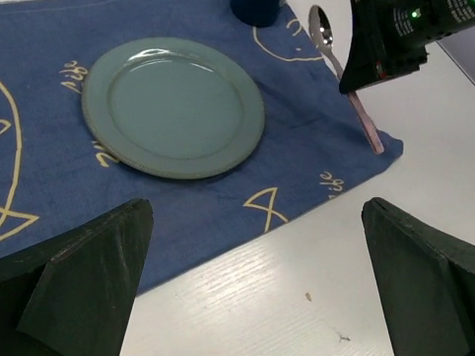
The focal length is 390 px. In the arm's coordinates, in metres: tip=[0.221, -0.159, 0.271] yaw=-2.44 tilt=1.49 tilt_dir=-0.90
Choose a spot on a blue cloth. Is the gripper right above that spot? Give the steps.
Blue cloth: at (34, 178)
Where the gripper would land: (180, 331)
Offset right in the picture ≈ -0.161 m
Offset up in the picture ≈ 0.130 m
Picture right, in the arm's axes = (cos(yaw), sin(yaw)) = (cos(-2.44), sin(-2.44)) = (-0.764, -0.645)
Picture up, in the arm's axes = (-sin(yaw), cos(yaw)) = (0.645, -0.764)
Move = offset right × picture right + offset up × picture up = -0.161 × (-0.764, -0.645) + 0.130 × (0.645, -0.764) = (0.207, 0.005) m
Goal = tip + move = (0.221, -0.159) + (0.207, 0.005) = (0.428, -0.154) m
Length of the move = √(0.207² + 0.005²) = 0.207 m
Lined up (within 0.02 m)? 0.207 ≥ 0.02, so no
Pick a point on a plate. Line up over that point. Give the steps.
Plate: at (169, 106)
Where the gripper would land: (180, 331)
Offset right in the picture ≈ -0.047 m
Offset up in the picture ≈ 0.256 m
Picture right, in the arm's axes = (cos(yaw), sin(yaw)) = (cos(-2.44), sin(-2.44)) = (-0.764, -0.645)
Picture up, in the arm's axes = (-sin(yaw), cos(yaw)) = (0.645, -0.764)
Move = offset right × picture right + offset up × picture up = -0.047 × (-0.764, -0.645) + 0.256 × (0.645, -0.764) = (0.201, -0.165) m
Goal = tip + move = (0.221, -0.159) + (0.201, -0.165) = (0.422, -0.324) m
Length of the move = √(0.201² + (-0.165)²) = 0.260 m
Already lined up (within 0.02 m)? 0.260 ≥ 0.02, so no
